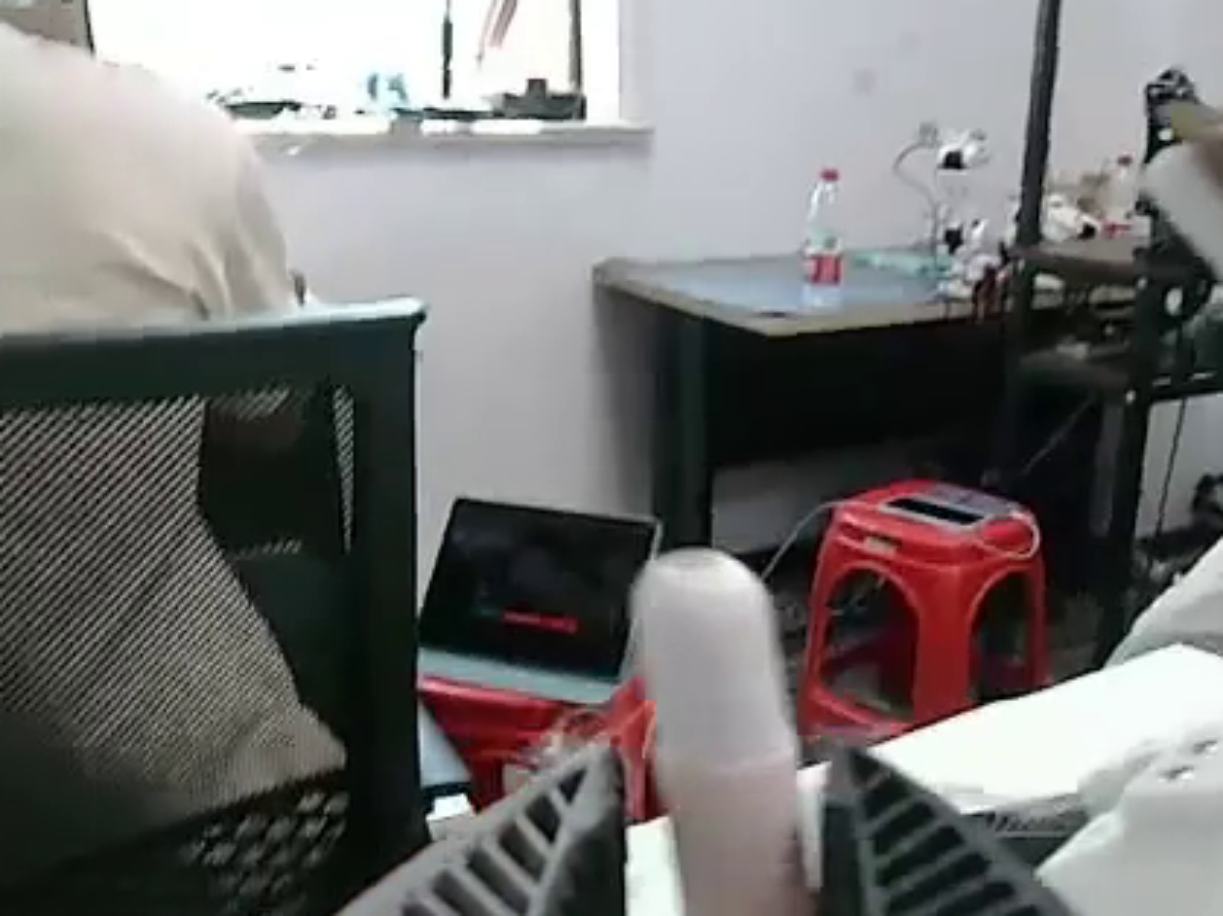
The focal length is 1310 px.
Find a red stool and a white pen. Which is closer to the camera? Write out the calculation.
Red stool: at (935, 579), depth ≈ 198.5 cm
White pen: at (725, 809), depth ≈ 12.8 cm
Comparison: 12.8 < 198.5
Answer: white pen
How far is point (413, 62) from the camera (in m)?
2.314
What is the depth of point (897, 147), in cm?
278.3
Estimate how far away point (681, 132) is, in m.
2.544
